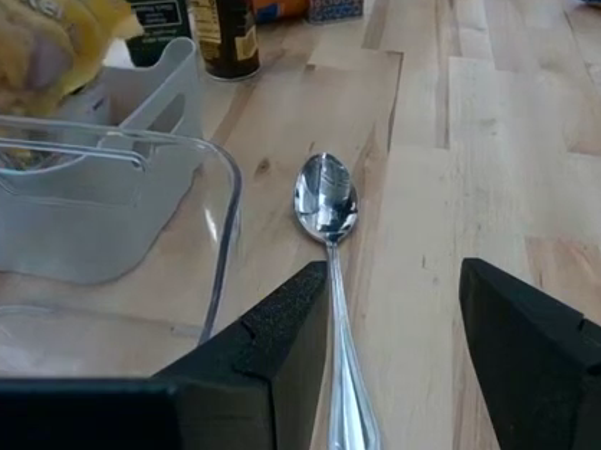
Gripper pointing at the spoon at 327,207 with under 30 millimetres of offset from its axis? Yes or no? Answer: no
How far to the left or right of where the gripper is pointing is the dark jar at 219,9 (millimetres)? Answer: Seen from the wrist camera, the dark jar at 219,9 is offset from the fingertips by 118 millimetres to the left.
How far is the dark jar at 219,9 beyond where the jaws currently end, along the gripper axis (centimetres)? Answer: Only counting the approach direction, the dark jar at 219,9 is forward of the fingertip plane by 30.2 centimetres.
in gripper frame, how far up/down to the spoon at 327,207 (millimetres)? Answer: The gripper's vertical error to the spoon at 327,207, expressed in its own frame, is 43 millimetres down.
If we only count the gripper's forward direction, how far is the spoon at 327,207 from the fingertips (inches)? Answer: The forward offset of the spoon at 327,207 from the gripper's fingertips along the approach axis is 6.1 inches.
